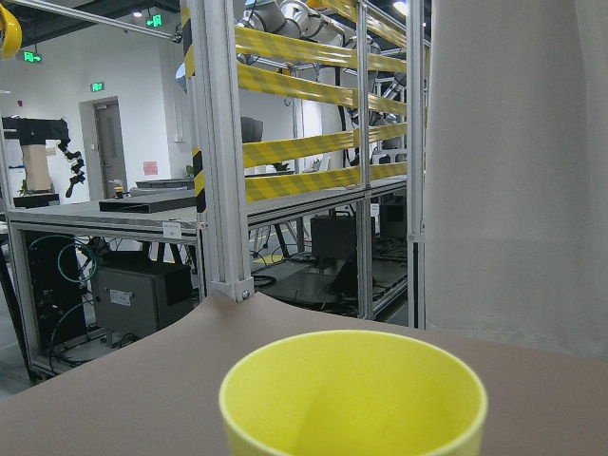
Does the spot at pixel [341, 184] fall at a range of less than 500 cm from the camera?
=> Yes.
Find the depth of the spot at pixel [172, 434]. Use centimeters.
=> 26 cm.
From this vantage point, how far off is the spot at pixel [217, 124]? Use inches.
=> 17 in.
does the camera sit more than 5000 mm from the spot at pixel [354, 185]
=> No.
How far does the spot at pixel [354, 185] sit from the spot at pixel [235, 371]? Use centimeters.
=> 218 cm.
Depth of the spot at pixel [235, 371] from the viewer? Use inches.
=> 6 in.
